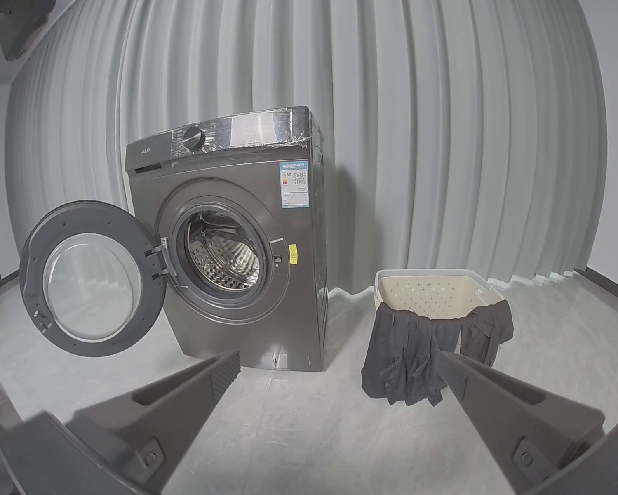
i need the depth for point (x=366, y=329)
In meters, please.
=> 0.914 meters
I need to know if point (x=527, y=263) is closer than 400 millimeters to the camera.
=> no
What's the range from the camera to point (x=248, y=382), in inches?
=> 27.3 inches
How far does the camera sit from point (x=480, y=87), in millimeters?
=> 715 millimeters
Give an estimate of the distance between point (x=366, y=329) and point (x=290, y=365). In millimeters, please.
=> 393 millimeters
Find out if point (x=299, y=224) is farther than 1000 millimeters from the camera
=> no
